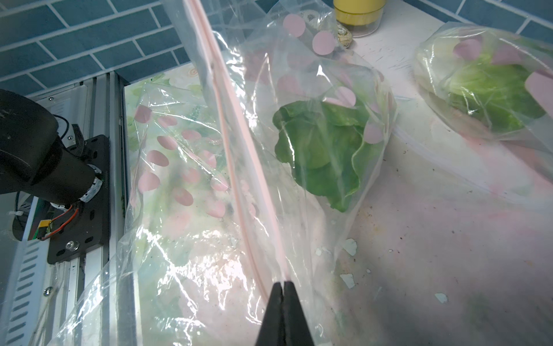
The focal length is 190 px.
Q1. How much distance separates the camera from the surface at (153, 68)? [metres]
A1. ~0.484 m

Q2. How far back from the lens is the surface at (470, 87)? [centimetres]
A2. ~24.7 cm

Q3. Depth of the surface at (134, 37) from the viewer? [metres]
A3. ~0.429 m

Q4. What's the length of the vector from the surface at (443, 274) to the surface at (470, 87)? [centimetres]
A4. ~22.0 cm

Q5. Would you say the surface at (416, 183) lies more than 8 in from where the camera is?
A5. yes

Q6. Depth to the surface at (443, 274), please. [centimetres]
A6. ~21.1 cm

